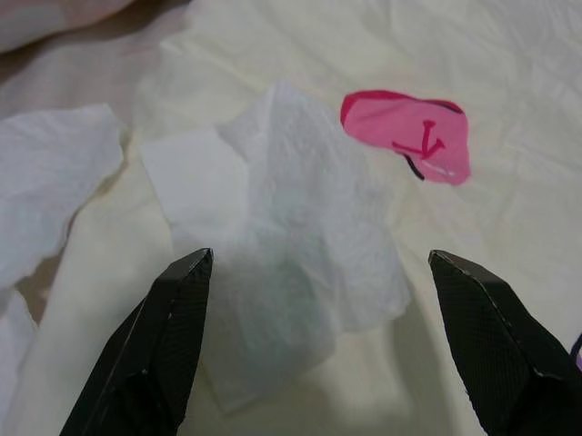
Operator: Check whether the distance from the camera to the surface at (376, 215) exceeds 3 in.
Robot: Yes.
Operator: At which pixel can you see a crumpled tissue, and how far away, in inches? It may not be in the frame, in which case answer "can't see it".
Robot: (301, 236), 5 in
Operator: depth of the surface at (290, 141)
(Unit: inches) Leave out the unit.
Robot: 5
